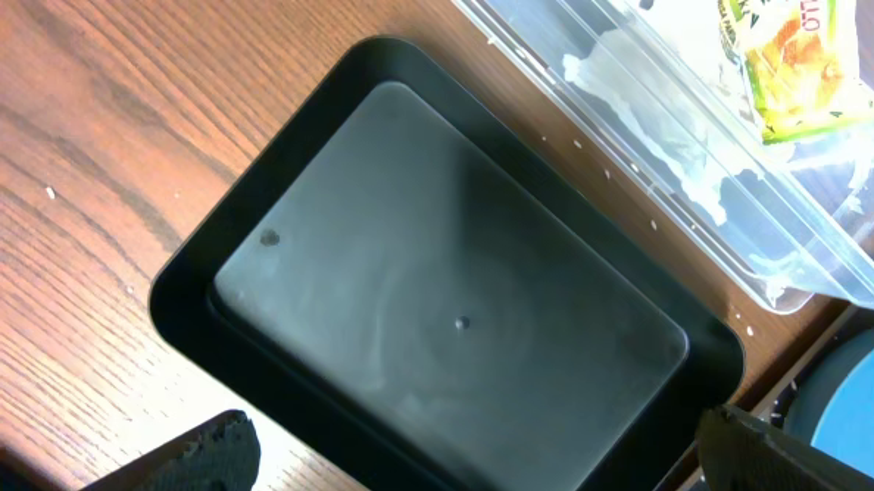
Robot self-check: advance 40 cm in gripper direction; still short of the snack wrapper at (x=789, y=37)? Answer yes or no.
No.
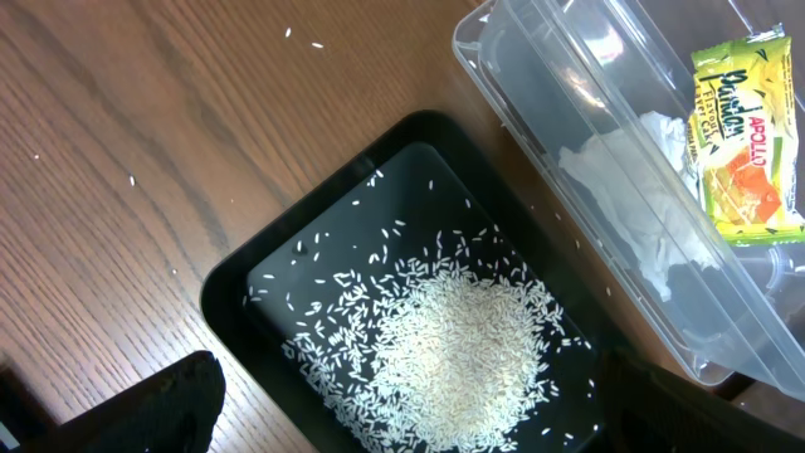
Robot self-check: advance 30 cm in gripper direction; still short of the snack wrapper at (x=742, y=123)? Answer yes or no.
No.
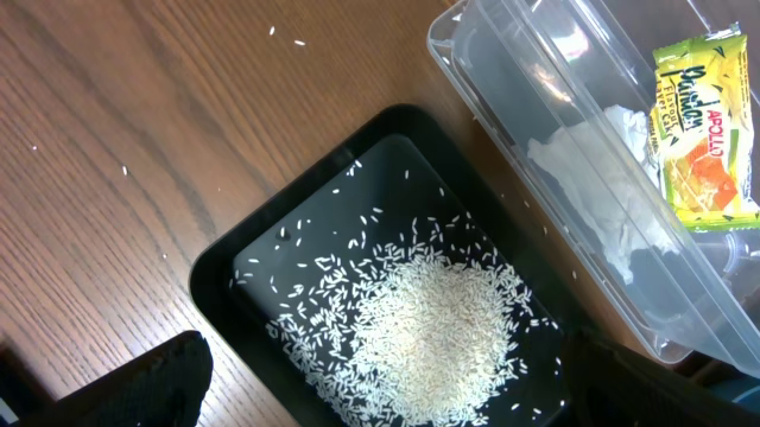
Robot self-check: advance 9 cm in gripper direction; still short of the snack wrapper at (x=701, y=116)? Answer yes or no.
Yes.
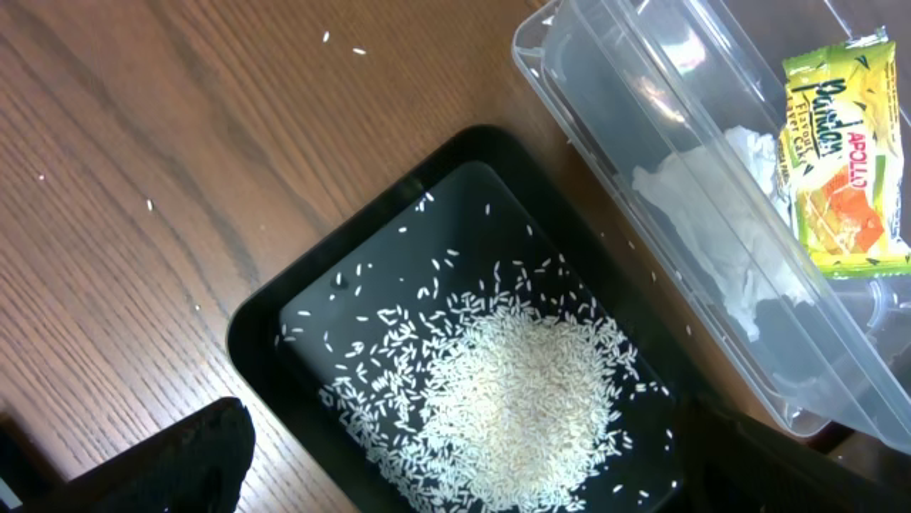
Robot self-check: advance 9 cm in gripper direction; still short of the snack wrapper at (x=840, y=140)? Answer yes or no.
Yes.
